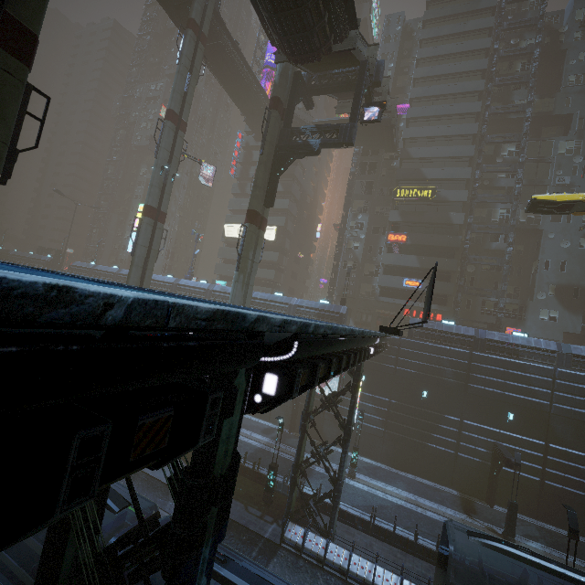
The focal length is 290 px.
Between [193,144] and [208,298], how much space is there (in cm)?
4309

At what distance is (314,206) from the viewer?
59469 millimetres

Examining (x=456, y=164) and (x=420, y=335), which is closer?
(x=420, y=335)

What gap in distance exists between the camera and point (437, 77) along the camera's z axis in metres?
40.5

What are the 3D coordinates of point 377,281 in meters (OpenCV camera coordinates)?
(11.49, -1.41, 39.31)

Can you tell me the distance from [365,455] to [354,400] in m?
15.7

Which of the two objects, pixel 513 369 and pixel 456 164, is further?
pixel 456 164

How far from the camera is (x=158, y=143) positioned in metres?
26.0

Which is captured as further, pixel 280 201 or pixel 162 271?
pixel 162 271

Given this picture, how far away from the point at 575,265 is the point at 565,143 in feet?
51.0

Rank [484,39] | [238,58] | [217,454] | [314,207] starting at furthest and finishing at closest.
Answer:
[314,207] → [484,39] → [238,58] → [217,454]

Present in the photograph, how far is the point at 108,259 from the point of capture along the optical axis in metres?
66.9

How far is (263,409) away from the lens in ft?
18.4

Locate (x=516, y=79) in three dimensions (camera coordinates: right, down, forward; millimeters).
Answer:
(30088, -28495, 39219)

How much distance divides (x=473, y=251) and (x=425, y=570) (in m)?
34.5

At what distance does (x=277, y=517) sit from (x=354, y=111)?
27.4 metres

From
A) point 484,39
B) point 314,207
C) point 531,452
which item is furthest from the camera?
point 314,207

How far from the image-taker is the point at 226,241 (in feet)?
172

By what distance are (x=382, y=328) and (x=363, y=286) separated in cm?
3205

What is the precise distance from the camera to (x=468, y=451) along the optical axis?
82.3 feet

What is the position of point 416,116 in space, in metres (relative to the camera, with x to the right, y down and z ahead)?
(17.16, -24.38, 40.53)

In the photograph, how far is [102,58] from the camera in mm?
79562

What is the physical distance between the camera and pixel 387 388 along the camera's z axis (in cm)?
2838
